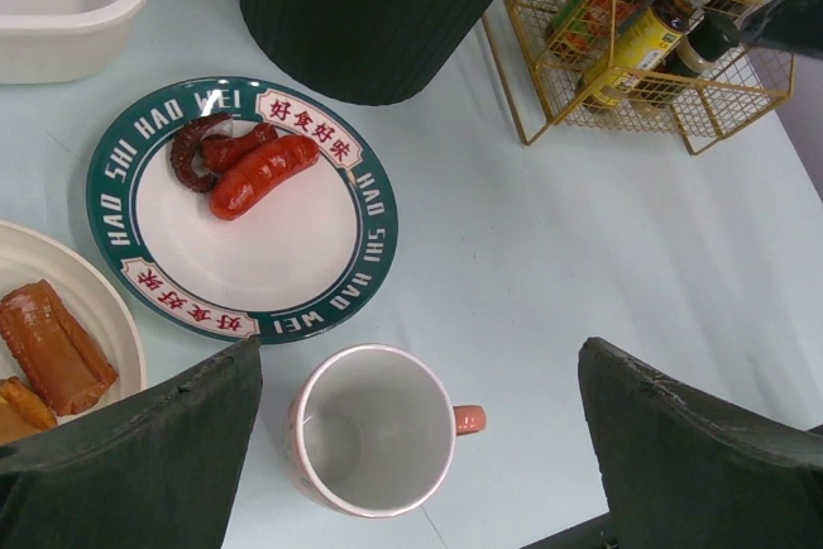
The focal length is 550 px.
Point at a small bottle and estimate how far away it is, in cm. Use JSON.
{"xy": [654, 34], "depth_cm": 45.2}
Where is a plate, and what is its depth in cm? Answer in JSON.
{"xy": [269, 275], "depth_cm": 37.0}
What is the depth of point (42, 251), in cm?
30.0
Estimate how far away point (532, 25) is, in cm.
56.6
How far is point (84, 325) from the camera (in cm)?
30.6
